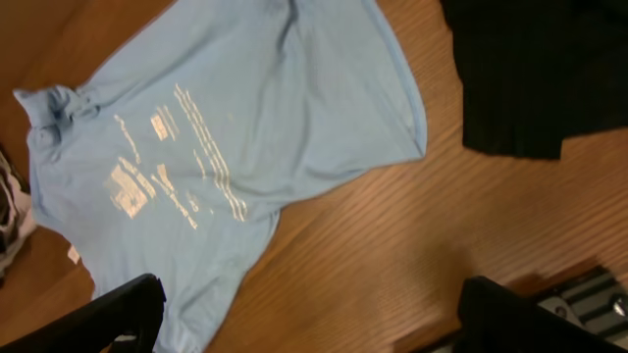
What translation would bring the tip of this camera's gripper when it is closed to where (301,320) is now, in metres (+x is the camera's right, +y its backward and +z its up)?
(-0.013, -0.340, -0.164)

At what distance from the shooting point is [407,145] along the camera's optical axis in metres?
0.385

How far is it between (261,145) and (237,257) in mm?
166

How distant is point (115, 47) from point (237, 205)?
1.152 feet

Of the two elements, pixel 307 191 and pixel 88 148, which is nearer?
pixel 307 191

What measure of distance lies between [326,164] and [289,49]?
6.47 inches

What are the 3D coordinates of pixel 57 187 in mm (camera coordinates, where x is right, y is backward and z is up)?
(-470, -584, -24)

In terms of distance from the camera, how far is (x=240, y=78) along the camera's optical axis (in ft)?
1.498

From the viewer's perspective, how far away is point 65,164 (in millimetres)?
576

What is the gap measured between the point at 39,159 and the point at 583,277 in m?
0.854

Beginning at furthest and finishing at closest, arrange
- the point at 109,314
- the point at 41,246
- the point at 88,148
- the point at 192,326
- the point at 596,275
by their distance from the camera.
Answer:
1. the point at 41,246
2. the point at 88,148
3. the point at 192,326
4. the point at 596,275
5. the point at 109,314

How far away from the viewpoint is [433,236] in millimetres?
379

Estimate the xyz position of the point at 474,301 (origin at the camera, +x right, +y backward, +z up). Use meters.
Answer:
(0.045, -0.088, -0.035)

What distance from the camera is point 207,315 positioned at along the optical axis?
48.2 centimetres

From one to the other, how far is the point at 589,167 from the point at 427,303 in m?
0.228

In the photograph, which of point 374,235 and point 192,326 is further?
point 192,326

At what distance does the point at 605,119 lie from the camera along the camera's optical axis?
316mm

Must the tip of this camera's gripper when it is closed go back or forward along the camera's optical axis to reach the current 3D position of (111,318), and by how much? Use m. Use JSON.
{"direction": "back", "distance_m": 0.024}

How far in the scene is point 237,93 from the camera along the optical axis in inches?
18.07

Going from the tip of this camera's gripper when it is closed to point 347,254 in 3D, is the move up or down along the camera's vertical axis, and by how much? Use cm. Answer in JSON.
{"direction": "down", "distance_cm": 6.8}

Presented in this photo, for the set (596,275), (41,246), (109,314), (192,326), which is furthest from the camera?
(41,246)

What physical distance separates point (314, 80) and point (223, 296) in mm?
339

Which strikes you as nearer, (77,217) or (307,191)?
(307,191)

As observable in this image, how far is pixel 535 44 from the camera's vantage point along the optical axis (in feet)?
1.078

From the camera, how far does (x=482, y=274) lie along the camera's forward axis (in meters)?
0.363

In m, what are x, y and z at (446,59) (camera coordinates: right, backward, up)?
(0.159, -0.370, 0.135)

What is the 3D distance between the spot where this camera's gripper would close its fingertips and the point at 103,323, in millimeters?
52
